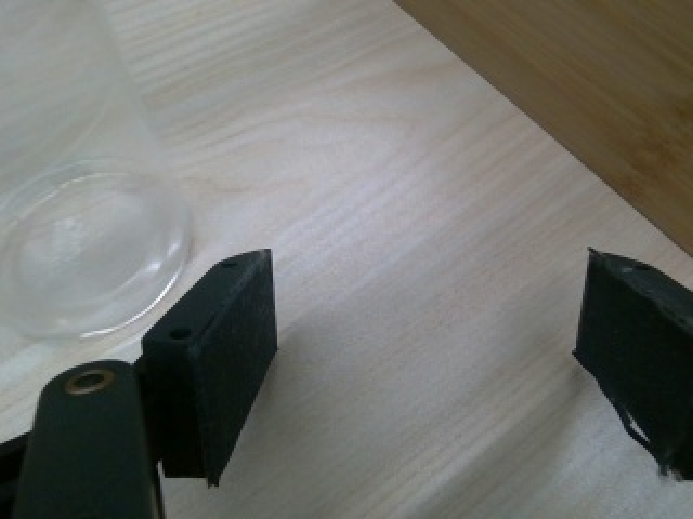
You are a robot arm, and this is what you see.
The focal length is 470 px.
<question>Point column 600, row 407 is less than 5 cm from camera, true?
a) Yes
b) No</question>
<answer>b)</answer>
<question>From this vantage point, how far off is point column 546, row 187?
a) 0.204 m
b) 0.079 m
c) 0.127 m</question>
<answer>c)</answer>
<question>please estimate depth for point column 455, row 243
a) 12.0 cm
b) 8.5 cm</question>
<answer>a)</answer>
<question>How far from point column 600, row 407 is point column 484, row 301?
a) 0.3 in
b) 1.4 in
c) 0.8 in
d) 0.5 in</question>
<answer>b)</answer>
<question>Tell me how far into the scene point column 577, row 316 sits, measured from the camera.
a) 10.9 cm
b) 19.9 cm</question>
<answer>a)</answer>
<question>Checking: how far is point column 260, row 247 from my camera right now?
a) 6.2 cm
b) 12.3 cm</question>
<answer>b)</answer>
